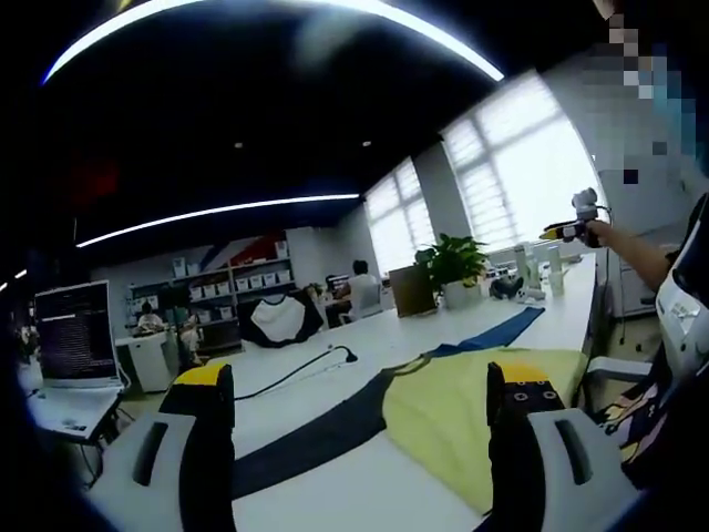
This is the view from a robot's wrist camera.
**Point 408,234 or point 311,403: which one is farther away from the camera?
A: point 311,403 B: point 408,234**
B

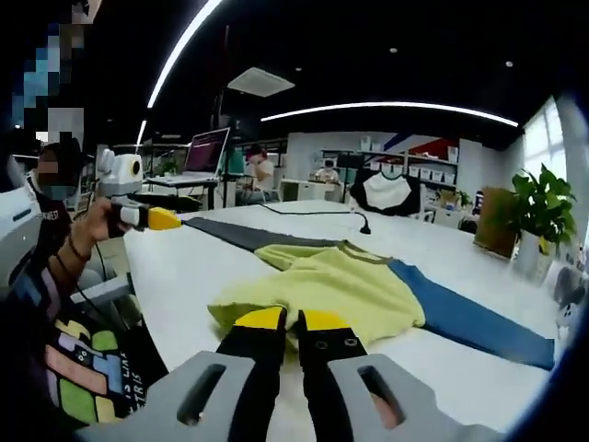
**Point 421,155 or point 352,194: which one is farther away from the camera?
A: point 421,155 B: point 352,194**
A

